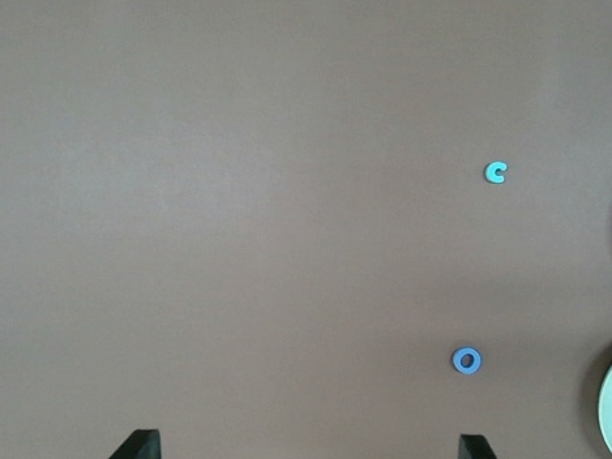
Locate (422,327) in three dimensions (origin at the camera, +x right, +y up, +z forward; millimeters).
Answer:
(145, -123, 617)

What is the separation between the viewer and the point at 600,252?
1.971 ft

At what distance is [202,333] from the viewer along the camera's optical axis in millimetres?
635

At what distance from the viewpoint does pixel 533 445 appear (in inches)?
24.02

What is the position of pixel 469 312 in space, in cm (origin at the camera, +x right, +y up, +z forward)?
(20.4, -10.3, 61.2)

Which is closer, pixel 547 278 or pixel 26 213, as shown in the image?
pixel 547 278

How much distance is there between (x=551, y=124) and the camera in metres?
0.602

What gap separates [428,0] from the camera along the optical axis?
609 mm

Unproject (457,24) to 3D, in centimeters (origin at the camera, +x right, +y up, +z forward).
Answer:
(18.1, 24.4, 60.8)

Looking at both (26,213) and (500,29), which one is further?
(26,213)

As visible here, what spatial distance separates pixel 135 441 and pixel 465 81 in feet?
1.890

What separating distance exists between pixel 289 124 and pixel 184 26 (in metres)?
0.168

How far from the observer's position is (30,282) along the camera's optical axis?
64.6 cm

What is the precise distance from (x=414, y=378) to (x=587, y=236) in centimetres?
27.9

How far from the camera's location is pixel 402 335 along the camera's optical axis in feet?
2.029

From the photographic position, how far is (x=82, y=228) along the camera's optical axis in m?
0.641

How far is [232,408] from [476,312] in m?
0.331

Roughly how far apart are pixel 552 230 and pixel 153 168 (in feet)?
1.622

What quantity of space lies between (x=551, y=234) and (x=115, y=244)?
53.7cm

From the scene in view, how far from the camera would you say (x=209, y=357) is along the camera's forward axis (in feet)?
2.082
